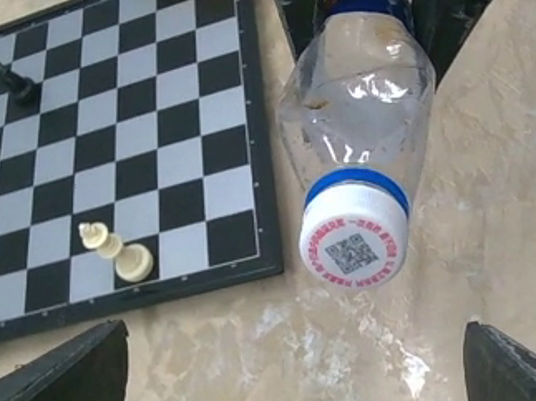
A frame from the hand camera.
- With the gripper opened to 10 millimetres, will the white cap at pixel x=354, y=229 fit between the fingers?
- No
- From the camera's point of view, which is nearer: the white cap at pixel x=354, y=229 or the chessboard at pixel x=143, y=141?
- The white cap
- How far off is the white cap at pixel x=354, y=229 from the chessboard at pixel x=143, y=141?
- 35.8 centimetres
